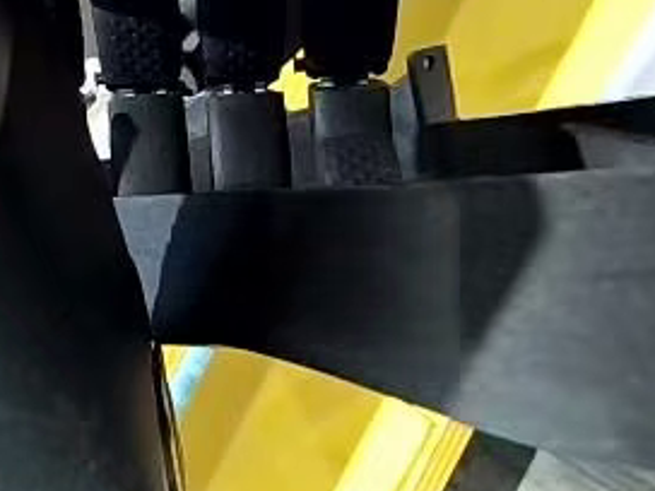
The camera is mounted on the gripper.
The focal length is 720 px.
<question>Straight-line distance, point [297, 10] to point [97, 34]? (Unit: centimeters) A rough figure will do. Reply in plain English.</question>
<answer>The straight-line distance between point [297, 10] and point [97, 34] is 4 cm.</answer>
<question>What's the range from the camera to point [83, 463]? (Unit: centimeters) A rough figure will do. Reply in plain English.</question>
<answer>Seen from the camera, point [83, 463] lies at a depth of 9 cm.</answer>
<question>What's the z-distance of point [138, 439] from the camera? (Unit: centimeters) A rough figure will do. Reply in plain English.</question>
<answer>In this image, the depth of point [138, 439] is roughly 9 cm.</answer>
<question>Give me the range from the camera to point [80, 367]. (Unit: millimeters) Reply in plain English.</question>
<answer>The estimated depth of point [80, 367] from the camera is 80 mm.</answer>
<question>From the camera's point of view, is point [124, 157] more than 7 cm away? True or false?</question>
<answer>True.</answer>
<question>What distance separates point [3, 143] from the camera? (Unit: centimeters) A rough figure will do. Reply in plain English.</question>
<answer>The distance from the camera to point [3, 143] is 6 cm.</answer>
